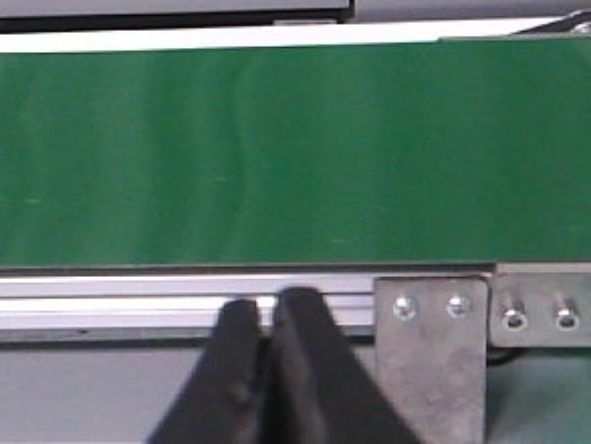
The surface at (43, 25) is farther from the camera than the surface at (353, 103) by 23.2 centimeters.
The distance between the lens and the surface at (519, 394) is 35.4 centimeters.
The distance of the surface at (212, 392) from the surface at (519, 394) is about 27.9 centimeters.
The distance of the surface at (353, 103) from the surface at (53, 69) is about 12.9 centimeters.
